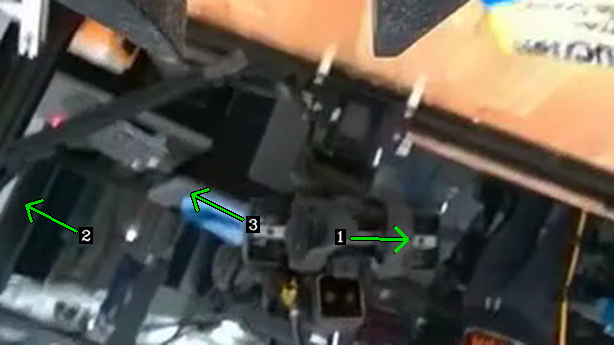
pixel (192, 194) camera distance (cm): 125.8
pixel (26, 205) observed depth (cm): 359.5
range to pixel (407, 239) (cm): 60.7
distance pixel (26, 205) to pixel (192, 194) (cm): 265.3
